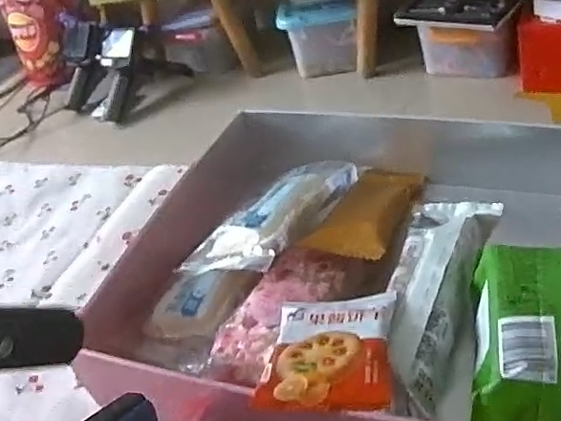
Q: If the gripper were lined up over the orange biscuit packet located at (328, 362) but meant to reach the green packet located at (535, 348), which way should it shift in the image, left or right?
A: Right
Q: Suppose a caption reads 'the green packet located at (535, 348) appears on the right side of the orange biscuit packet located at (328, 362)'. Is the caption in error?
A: No
